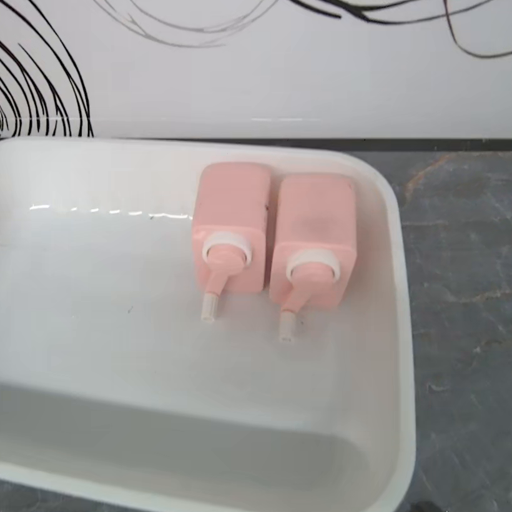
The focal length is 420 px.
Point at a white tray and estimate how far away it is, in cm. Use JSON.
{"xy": [130, 494], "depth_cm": 21.3}
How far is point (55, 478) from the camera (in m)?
0.221
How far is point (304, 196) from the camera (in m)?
0.288
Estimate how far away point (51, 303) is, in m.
0.360
